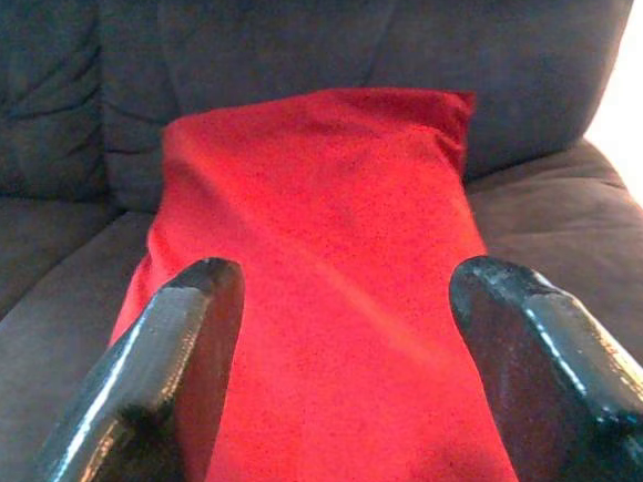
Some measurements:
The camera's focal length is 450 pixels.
How far apart are the surface at x=149, y=265 and the surface at x=24, y=328 in real space, point to point? Roughly is fine. Reply in plain English.
Estimated: 7 in.

Which one is more distant from the lens: the surface at x=583, y=363 or the surface at x=31, y=280? Reply in plain English.
That's the surface at x=31, y=280.

what is distance of the surface at x=210, y=310 to the camera
Roughly is fine. Reply in plain English.
Close to 3 in.

What's the distance between the surface at x=31, y=280 and the surface at x=122, y=357? Roughly is fine. Reply in plain English.
I'd say 24 in.

How far into the scene is the surface at x=194, y=269, counting from the camera? Roughly is fine. Reply in plain English.
Maybe 3 in.

At what distance from the camera does the surface at x=24, y=328 appear? Roughly is fine. Reply in plain English.
Estimated at 19 in.

camera distance: the surface at x=149, y=265 less than the surface at x=122, y=357?
no

